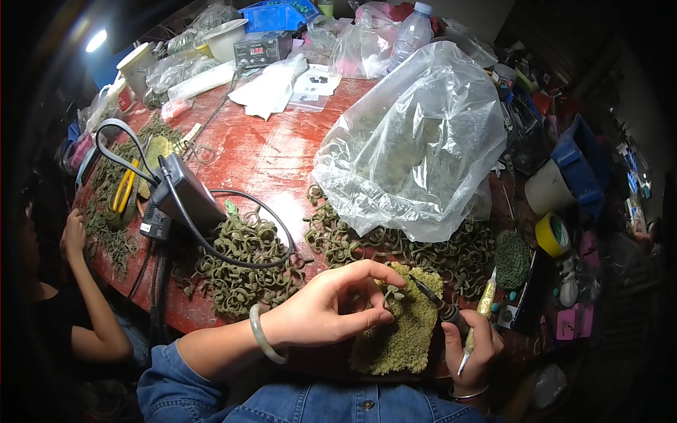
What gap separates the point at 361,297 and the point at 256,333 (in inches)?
4.68

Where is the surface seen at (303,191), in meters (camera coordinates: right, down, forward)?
(-0.067, -0.045, 0.315)

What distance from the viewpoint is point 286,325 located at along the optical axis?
0.173m

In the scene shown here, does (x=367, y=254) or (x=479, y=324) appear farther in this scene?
(x=367, y=254)

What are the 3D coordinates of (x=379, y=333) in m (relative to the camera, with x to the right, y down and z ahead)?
(0.035, 0.126, 0.221)

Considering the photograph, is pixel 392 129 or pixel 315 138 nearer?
pixel 392 129

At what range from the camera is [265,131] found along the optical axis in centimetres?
34.7

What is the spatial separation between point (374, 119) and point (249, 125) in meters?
0.245

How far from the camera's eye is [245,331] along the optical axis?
0.182m

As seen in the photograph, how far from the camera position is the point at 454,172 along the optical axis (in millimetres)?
213

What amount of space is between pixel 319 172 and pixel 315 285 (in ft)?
0.466

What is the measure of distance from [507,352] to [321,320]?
1.157 feet

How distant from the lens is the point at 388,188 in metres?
0.259

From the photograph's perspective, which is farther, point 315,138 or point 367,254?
point 315,138

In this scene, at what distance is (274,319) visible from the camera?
17.9 cm

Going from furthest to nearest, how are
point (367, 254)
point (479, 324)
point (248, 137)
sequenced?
point (248, 137) → point (367, 254) → point (479, 324)

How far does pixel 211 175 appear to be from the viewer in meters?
0.308

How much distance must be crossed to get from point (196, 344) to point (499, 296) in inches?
17.72

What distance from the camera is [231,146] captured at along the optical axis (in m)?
0.330

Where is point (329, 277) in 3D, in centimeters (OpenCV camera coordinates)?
(-1.8, 5.1, 19.6)

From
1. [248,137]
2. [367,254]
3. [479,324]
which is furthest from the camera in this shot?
[248,137]

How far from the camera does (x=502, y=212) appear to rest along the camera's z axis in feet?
1.120

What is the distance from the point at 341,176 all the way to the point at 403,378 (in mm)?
282
